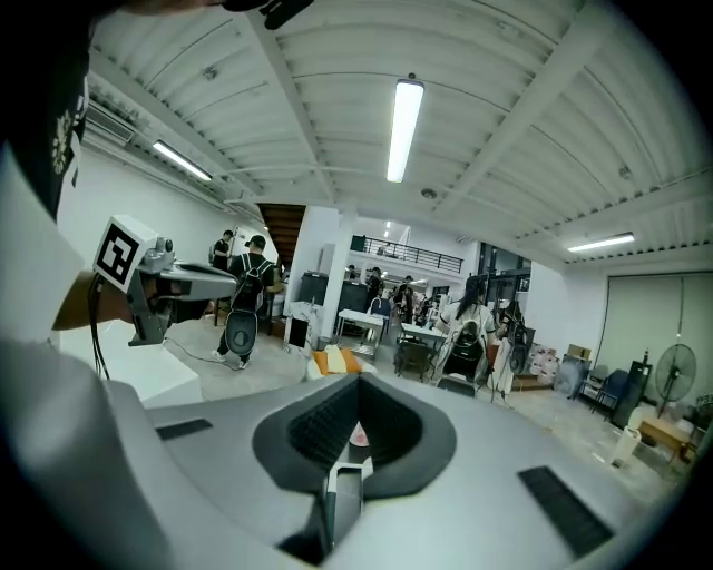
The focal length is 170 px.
Query: Compared with point [334, 172], is point [284, 315] closer to the camera? Yes or no?
Result: No
Query: How far is point [310, 141] away from point [266, 180]?
Result: Approximately 1.76m
Query: Depth of point [357, 349] from the viewer?
Result: Approximately 2.77m
Query: distance point [338, 161] and point [284, 315]
Result: Approximately 2.90m
Query: Depth reading at point [266, 180]?
Result: Approximately 2.70m
Query: How far are point [350, 178] and point [357, 349] from each other?
Result: Approximately 2.81m
